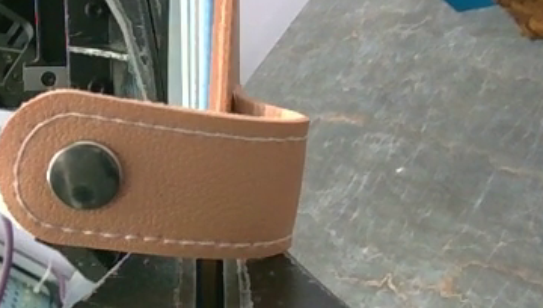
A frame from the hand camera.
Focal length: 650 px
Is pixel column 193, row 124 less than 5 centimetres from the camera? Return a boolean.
false

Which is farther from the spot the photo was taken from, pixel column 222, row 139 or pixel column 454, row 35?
pixel column 454, row 35

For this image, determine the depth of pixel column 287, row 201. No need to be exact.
about 9 centimetres

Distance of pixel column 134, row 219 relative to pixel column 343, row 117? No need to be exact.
about 46 centimetres

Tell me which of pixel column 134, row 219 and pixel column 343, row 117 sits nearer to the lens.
pixel column 134, row 219

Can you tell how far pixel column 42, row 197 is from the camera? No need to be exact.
about 8 centimetres

